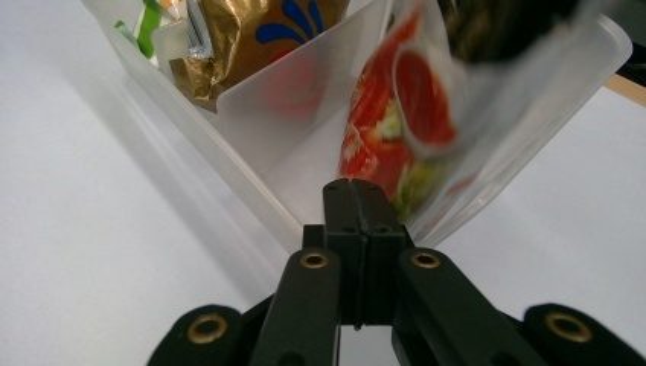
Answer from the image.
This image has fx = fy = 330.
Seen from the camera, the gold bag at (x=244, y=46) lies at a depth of 139 mm.
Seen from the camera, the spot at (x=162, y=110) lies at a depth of 201 mm.
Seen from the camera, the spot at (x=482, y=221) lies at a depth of 182 mm.
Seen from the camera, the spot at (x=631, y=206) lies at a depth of 199 mm.
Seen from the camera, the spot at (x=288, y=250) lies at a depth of 154 mm.
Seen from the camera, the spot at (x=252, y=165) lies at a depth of 169 mm.
